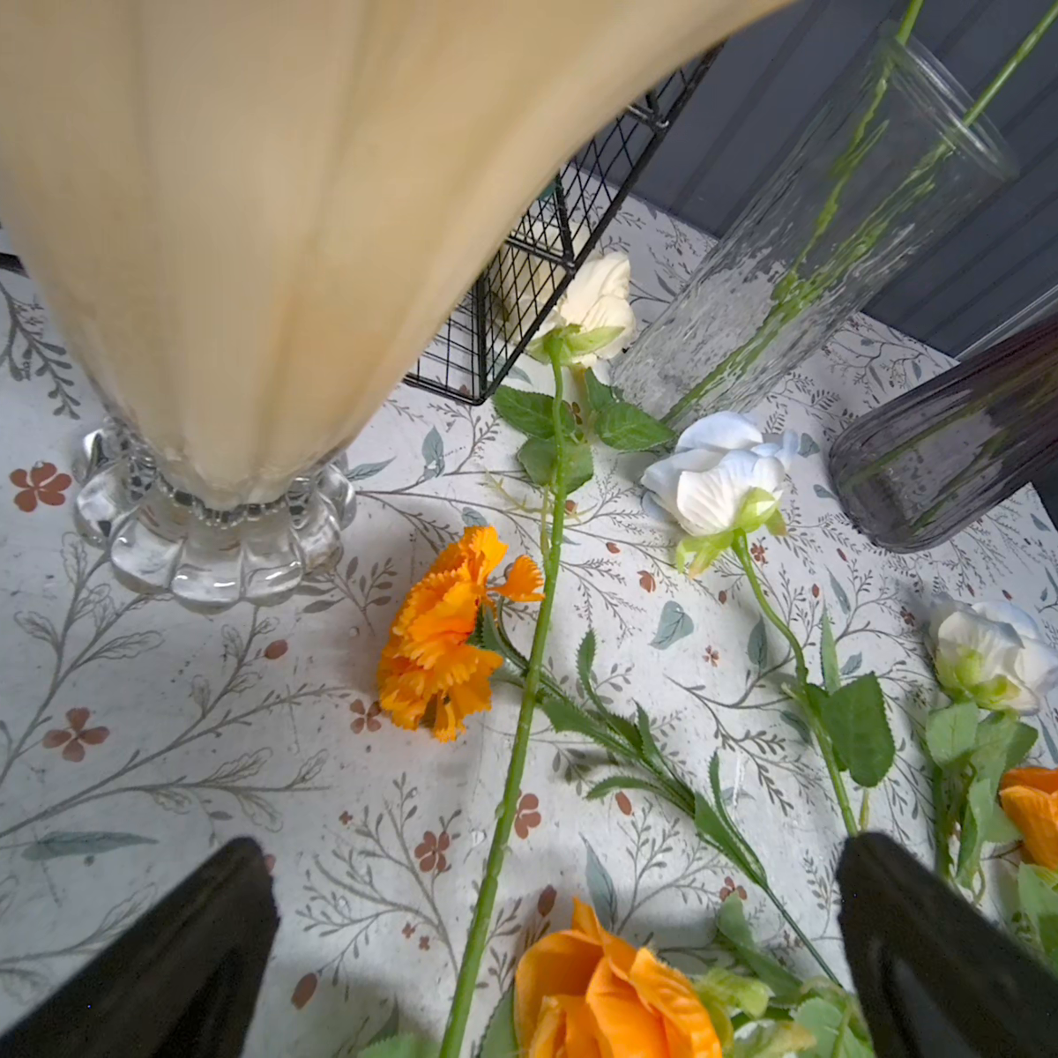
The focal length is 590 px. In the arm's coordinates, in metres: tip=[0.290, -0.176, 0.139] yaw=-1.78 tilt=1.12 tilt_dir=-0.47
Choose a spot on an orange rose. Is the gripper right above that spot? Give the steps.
Orange rose: at (600, 1001)
Spot straight below the gripper: (365, 909)
Gap right in the picture ≈ 0.063 m
Gap up in the picture ≈ -0.021 m
Picture right, in the arm's axes = (cos(yaw), sin(yaw)) = (cos(-1.78), sin(-1.78)) = (-0.208, -0.978)
Picture up, in the arm's axes = (-sin(yaw), cos(yaw)) = (0.978, -0.208)
Move = gap right · picture right + gap up · picture up = 0.063 · (-0.208, -0.978) + (-0.021) · (0.978, -0.208) = (-0.034, -0.057) m
New position = tip + move = (0.290, -0.176) + (-0.034, -0.057) = (0.256, -0.233) m
Distance to move = √((-0.034)² + (-0.057)²) = 0.066 m
Lined up (within 0.02 m)? 0.066 ≥ 0.02, so no
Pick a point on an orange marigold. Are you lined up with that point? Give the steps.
Orange marigold: at (436, 670)
Spot straight below the gripper: (365, 909)
Gap right in the picture ≈ 0.006 m
Gap up in the picture ≈ 0.065 m
Picture right, in the arm's axes = (cos(yaw), sin(yaw)) = (cos(-1.78), sin(-1.78)) = (-0.208, -0.978)
Picture up, in the arm's axes = (-sin(yaw), cos(yaw)) = (0.978, -0.208)
Move = gap right · picture right + gap up · picture up = 0.006 · (-0.208, -0.978) + 0.065 · (0.978, -0.208) = (0.062, -0.019) m
New position = tip + move = (0.290, -0.176) + (0.062, -0.019) = (0.352, -0.195) m
Distance to move = √(0.062² + (-0.019)²) = 0.065 m
Lined up (within 0.02 m)? 0.065 ≥ 0.02, so no
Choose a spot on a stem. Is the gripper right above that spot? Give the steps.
Stem: at (554, 553)
Spot straight below the gripper: (365, 909)
Gap right in the picture ≈ 0.059 m
Gap up in the picture ≈ 0.131 m
Picture right, in the arm's axes = (cos(yaw), sin(yaw)) = (cos(-1.78), sin(-1.78)) = (-0.208, -0.978)
Picture up, in the arm's axes = (-sin(yaw), cos(yaw)) = (0.978, -0.208)
Move = gap right · picture right + gap up · picture up = 0.059 · (-0.208, -0.978) + 0.131 · (0.978, -0.208) = (0.116, -0.085) m
New position = tip + move = (0.290, -0.176) + (0.116, -0.085) = (0.406, -0.261) m
Distance to move = √(0.116² + (-0.085)²) = 0.144 m
Lined up (within 0.02 m)? 0.144 ≥ 0.02, so no
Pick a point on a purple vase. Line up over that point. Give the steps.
Purple vase: at (935, 457)
Spot straight below the gripper: (365, 909)
Gap right in the picture ≈ 0.320 m
Gap up in the picture ≈ 0.245 m
Picture right, in the arm's axes = (cos(yaw), sin(yaw)) = (cos(-1.78), sin(-1.78)) = (-0.208, -0.978)
Picture up, in the arm's axes = (-sin(yaw), cos(yaw)) = (0.978, -0.208)
Move = gap right · picture right + gap up · picture up = 0.320 · (-0.208, -0.978) + 0.245 · (0.978, -0.208) = (0.173, -0.364) m
New position = tip + move = (0.290, -0.176) + (0.173, -0.364) = (0.463, -0.540) m
Distance to move = √(0.173² + (-0.364)²) = 0.403 m
Lined up before the move (within 0.02 m)? 0.403 ≥ 0.02, so no
